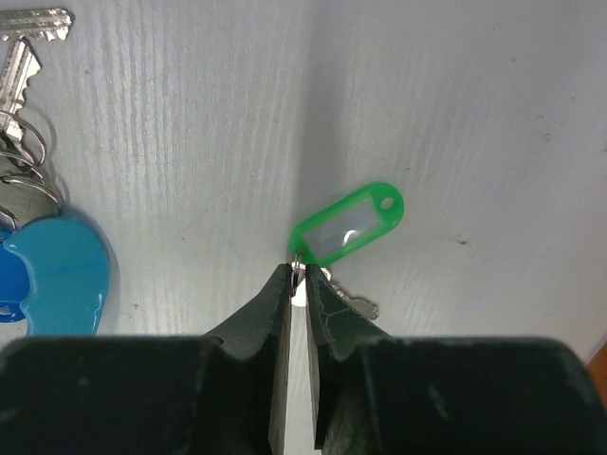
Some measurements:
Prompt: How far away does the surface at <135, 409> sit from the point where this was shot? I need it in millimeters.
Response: 31mm.

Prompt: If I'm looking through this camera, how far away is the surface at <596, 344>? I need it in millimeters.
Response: 198mm.

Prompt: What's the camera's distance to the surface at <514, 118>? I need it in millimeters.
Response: 132mm.

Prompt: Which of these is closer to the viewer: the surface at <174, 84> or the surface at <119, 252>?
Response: The surface at <174, 84>.

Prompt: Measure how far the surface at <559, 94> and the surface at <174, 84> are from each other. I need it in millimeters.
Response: 132mm.

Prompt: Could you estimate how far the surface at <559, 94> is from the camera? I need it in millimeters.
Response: 128mm.

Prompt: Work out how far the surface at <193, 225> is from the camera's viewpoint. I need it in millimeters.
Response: 144mm.

